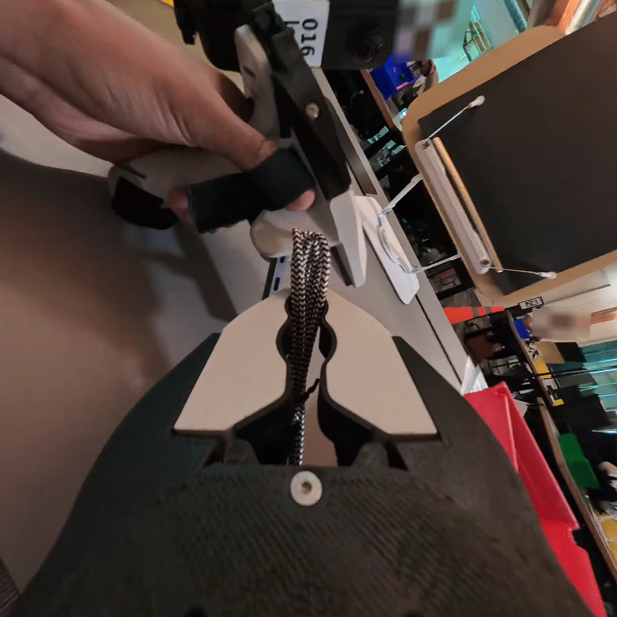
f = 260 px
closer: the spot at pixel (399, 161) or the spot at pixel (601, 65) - The spot at pixel (601, 65).
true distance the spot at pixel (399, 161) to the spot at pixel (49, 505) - 217.8 centimetres.
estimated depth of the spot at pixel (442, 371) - 50.8 centimetres.
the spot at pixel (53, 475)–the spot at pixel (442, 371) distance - 54.1 centimetres.
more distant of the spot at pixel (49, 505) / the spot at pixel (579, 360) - The spot at pixel (579, 360).
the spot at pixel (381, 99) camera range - 149.4 centimetres.
